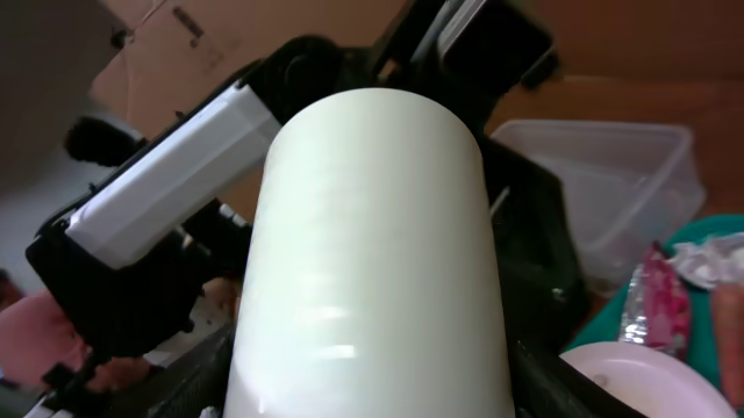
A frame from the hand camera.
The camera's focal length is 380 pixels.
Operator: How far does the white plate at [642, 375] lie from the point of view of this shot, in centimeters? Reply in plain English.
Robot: The photo places the white plate at [642, 375] at a depth of 37.4 centimeters.
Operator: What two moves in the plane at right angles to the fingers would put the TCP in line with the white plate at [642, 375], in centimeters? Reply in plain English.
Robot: In the wrist camera view, aligning the jaws with the white plate at [642, 375] takes a move of 27.3 centimeters right and 23.7 centimeters down.
